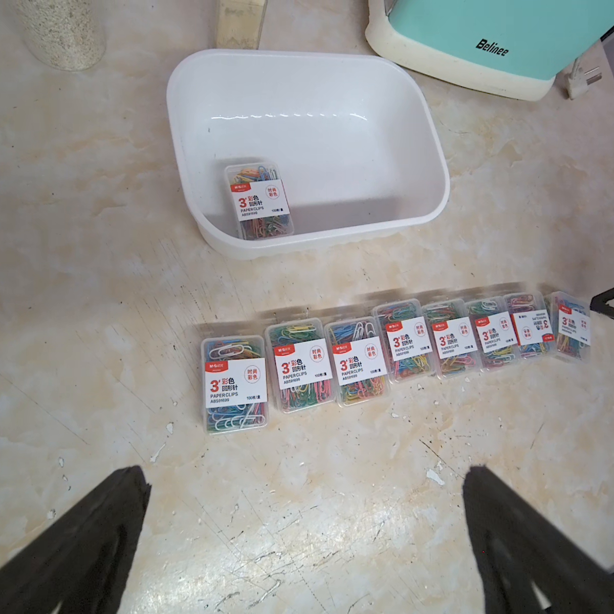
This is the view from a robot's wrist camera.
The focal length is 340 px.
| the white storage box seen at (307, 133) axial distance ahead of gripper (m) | 0.333 |
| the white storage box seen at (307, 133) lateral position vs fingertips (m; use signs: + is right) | 0.012 |
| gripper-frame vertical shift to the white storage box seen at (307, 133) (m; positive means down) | -0.068 |
